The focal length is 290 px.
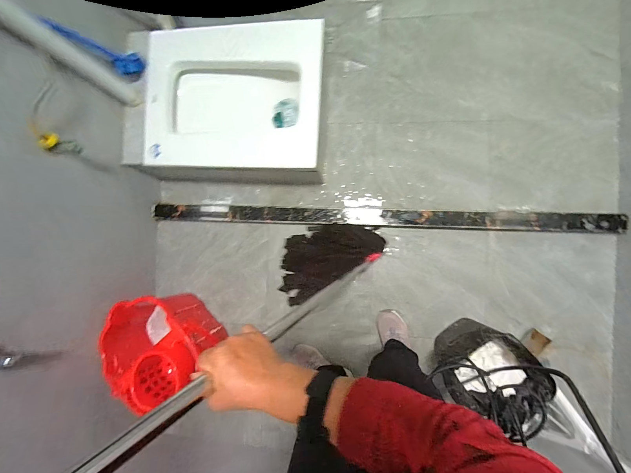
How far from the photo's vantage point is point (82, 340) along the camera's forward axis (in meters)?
0.853

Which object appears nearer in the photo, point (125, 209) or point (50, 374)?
point (50, 374)

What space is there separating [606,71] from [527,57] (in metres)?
0.265

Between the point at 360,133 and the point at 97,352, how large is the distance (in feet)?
3.803

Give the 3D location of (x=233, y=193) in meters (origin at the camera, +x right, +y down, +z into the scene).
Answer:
(-0.331, -0.172, 1.160)

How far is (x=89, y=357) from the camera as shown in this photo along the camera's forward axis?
0.873m

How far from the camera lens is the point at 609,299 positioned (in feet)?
3.136

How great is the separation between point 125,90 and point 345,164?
798mm

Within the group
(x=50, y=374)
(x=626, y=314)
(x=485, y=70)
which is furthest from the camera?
(x=485, y=70)

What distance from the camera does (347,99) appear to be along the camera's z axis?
1133 mm

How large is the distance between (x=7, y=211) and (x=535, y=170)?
1.560 meters

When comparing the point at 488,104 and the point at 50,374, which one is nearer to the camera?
the point at 50,374

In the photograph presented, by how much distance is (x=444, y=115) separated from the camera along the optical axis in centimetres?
108.4

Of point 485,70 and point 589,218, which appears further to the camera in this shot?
point 485,70

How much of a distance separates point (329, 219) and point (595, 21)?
4.000 ft

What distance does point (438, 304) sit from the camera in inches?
40.89

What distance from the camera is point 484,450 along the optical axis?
20.5cm

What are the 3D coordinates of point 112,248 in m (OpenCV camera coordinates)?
(-0.692, 0.040, 0.977)

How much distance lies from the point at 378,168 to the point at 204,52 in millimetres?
778

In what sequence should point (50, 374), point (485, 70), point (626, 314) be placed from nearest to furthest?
point (50, 374), point (626, 314), point (485, 70)

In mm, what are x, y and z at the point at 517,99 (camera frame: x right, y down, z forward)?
(744, -506, 1057)

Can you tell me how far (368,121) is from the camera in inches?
42.99

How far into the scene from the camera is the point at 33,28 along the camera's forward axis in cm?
69.3
